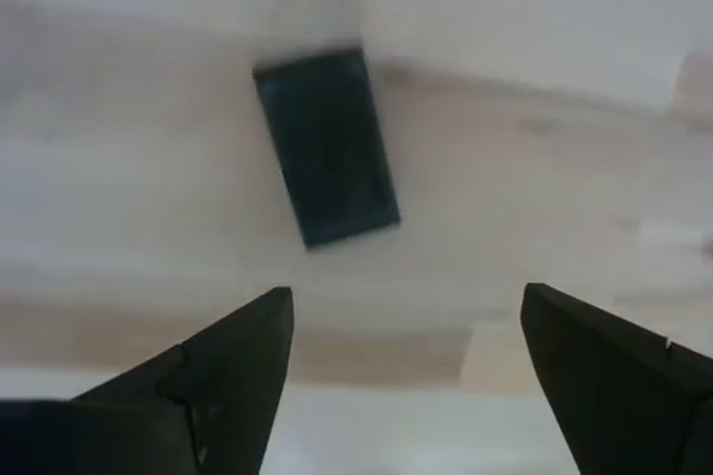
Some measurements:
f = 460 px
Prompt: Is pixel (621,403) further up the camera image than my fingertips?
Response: no

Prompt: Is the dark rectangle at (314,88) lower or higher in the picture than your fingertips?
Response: higher

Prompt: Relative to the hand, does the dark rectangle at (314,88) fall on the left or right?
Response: left

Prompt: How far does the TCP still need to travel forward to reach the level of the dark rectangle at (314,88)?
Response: 4.8 centimeters

